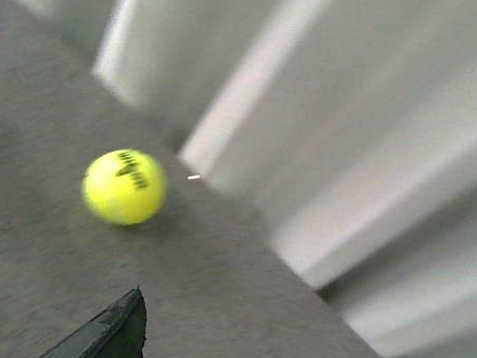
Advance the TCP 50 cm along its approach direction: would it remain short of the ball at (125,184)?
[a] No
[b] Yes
[a] No
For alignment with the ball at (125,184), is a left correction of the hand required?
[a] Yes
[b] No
[a] Yes
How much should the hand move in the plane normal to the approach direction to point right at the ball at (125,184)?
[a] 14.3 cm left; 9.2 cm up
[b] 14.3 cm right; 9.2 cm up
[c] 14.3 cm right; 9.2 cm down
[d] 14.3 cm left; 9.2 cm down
[d] 14.3 cm left; 9.2 cm down
